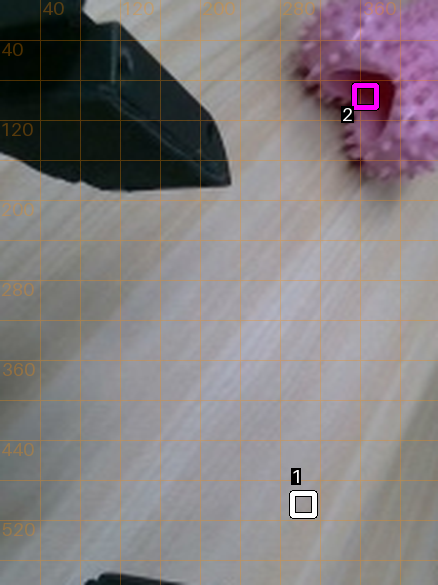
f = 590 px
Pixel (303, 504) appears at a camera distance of 6 inches.
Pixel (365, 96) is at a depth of 7 inches.
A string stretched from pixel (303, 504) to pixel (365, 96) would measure 5 inches.
